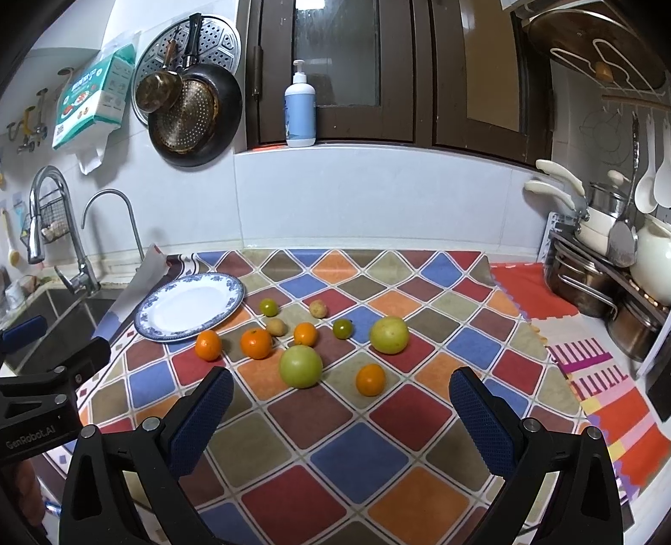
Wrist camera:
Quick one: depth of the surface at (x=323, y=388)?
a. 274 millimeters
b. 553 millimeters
a
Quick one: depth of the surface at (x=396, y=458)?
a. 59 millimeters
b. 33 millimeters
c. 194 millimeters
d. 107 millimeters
c
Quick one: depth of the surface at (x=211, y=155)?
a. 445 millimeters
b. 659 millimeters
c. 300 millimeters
a
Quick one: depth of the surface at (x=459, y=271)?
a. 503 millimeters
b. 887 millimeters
a
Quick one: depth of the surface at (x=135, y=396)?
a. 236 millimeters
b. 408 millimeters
a
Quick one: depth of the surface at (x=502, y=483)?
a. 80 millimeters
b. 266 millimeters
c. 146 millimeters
c
